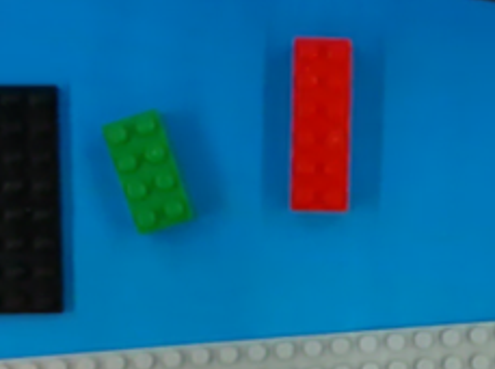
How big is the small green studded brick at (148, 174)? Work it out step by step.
Physical size ~ 3.1 cm
Endpoints: (130, 119), (165, 225)
Size in pixels = sqrt((165 - 130)**2 + (225 - 119)**2) = 112 px
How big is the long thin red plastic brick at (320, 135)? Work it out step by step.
Physical size ~ 4.8 cm
Endpoints: (319, 210), (323, 40)
Size in pixels = sqrt((323 - 319)**2 + (210 - 40)**2) = 170 px
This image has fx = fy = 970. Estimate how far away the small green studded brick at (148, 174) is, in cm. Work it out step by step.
Depth = focal length * physical size / size in pixels = 970 * 3.1 / 112 = 26.8 cm
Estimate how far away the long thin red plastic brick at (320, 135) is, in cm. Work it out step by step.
Depth = focal length * physical size / size in pixels = 970 * 4.8 / 170 = 27.4 cm
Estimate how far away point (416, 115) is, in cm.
28.1
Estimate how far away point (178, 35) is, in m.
0.278
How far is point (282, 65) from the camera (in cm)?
27.9
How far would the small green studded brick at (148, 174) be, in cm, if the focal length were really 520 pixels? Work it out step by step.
Depth = focal length * physical size / size in pixels = 520 * 3.1 / 112 = 14.4 cm
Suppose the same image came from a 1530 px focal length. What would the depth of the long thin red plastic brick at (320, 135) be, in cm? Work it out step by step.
Depth = focal length * physical size / size in pixels = 1530 * 4.8 / 170 = 43.2 cm
